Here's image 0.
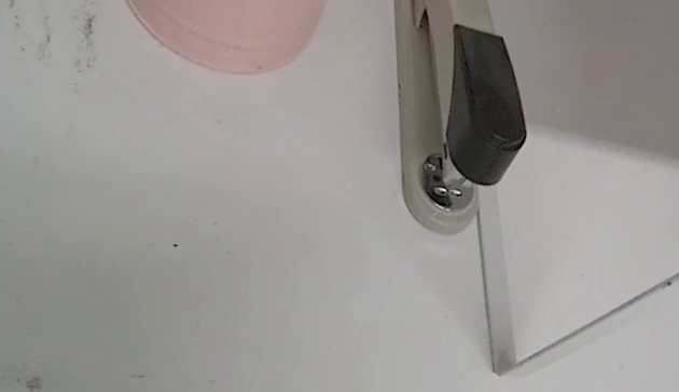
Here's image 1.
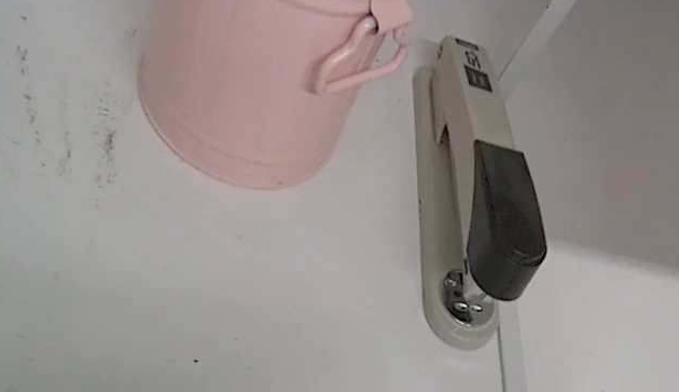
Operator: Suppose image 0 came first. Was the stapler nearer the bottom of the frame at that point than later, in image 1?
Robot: no
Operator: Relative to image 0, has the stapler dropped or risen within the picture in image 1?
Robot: dropped
